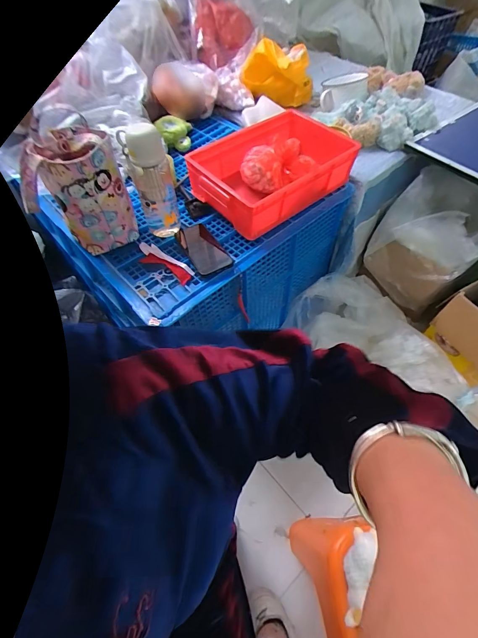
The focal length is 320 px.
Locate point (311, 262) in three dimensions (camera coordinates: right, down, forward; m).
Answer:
(0.215, -0.168, 0.928)

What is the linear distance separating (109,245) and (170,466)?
1.905 feet

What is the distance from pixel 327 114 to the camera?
999 millimetres

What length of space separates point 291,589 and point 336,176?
1.012 meters

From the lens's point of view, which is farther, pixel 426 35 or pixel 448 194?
pixel 426 35

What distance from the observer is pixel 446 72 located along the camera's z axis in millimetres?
1536

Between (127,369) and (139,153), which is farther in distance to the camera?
(139,153)

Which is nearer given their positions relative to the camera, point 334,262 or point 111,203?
point 111,203

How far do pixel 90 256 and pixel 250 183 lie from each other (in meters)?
0.406

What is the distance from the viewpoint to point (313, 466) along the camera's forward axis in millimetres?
877

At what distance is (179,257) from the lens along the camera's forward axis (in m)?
0.706

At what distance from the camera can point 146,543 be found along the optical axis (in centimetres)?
23.5

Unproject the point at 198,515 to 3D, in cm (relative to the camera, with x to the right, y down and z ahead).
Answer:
(-3.4, 16.2, 26.0)

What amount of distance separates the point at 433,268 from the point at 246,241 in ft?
2.118

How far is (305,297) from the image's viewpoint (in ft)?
3.192

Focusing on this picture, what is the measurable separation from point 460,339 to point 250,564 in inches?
37.41

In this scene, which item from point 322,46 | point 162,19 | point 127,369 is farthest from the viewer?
point 322,46

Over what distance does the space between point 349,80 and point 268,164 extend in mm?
538

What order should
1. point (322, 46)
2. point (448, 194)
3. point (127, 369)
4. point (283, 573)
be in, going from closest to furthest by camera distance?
point (127, 369)
point (283, 573)
point (448, 194)
point (322, 46)

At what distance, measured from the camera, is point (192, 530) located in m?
0.262

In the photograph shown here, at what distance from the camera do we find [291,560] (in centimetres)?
80.4

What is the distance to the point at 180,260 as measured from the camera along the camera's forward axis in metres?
0.703

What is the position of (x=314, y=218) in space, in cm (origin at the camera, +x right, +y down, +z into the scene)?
(18.2, -24.3, 76.3)
